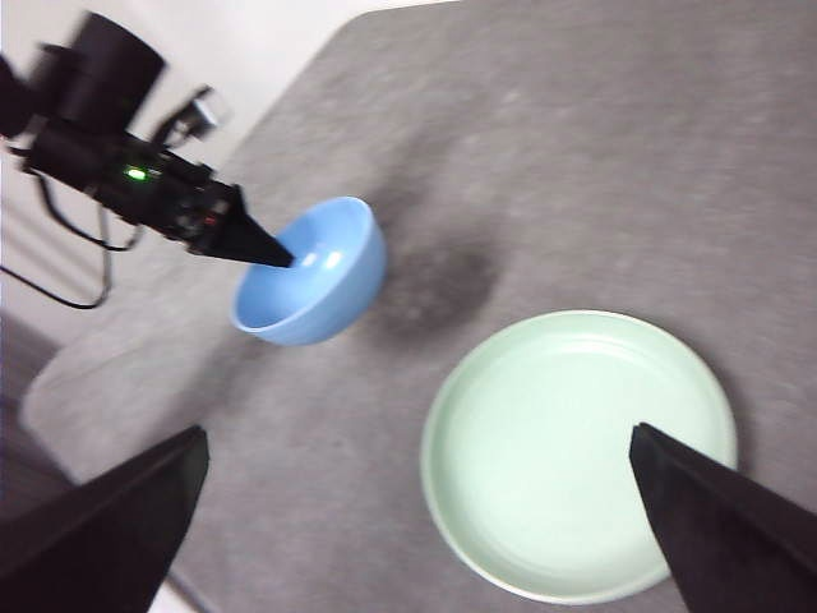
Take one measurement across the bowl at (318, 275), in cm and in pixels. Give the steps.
True span: about 12.6 cm
Opposite edges: (264, 340), (372, 211)
Apparent span = sqrt((372 - 264)^2 + (340 - 211)^2) = 168 px
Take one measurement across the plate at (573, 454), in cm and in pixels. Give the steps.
True span: about 20.0 cm
Opposite edges: (491, 583), (652, 325)
Apparent span = sqrt((652 - 491)^2 + (583 - 325)^2) = 304 px
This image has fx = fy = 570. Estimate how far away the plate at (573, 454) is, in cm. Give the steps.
Depth = focal length * true span / apparent span = 570 * 20.0 / 304 = 37.5 cm
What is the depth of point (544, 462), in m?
0.398
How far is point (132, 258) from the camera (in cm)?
82.0
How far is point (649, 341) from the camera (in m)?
0.401
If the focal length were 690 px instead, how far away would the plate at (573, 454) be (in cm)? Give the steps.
Depth = focal length * true span / apparent span = 690 * 20.0 / 304 = 45.4 cm
